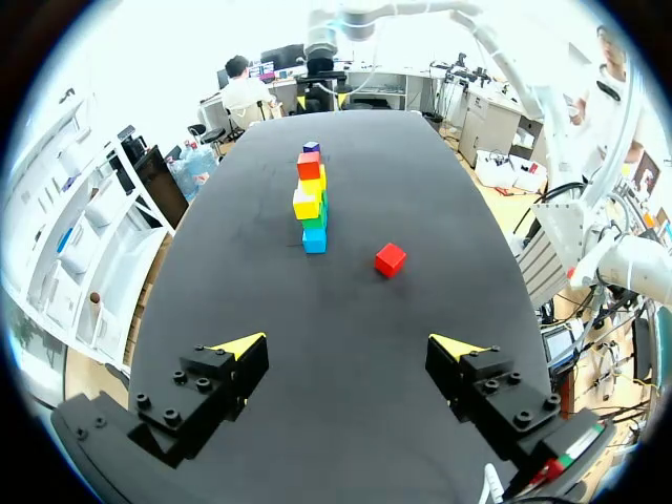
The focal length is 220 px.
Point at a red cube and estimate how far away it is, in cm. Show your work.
Location: (391, 257)
Opposite edges: (379, 271), (401, 248)
Span in the image = √((401 - 379)² + (271 - 248)²) = 32 px
Physical span ≈ 4.4 cm
Depth = focal length · physical span / span in the image = 220 · 4.4 / 32 = 30.3 cm
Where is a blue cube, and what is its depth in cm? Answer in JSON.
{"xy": [313, 236], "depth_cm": 31.8}
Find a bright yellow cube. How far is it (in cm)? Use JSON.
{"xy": [307, 205], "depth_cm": 28.1}
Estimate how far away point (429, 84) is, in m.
2.026
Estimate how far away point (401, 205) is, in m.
0.394
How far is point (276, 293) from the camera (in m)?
0.300
